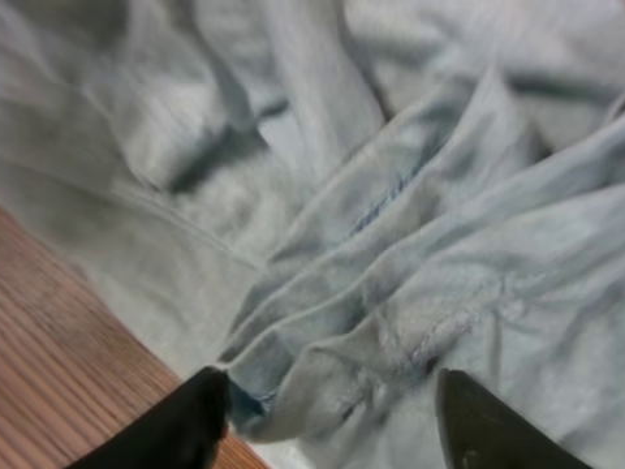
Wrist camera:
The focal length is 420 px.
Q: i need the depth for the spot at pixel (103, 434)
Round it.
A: approx. 7 inches
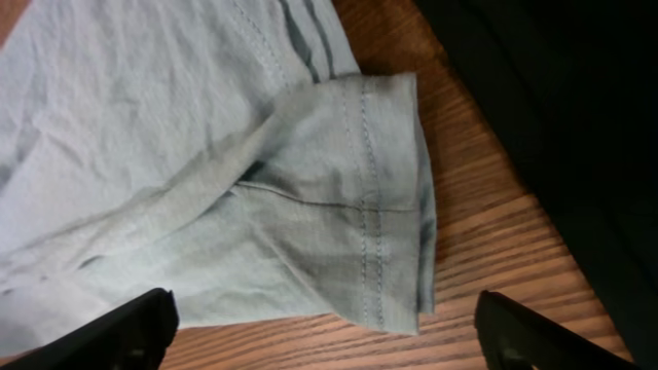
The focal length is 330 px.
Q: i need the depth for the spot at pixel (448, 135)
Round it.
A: approx. 5 inches
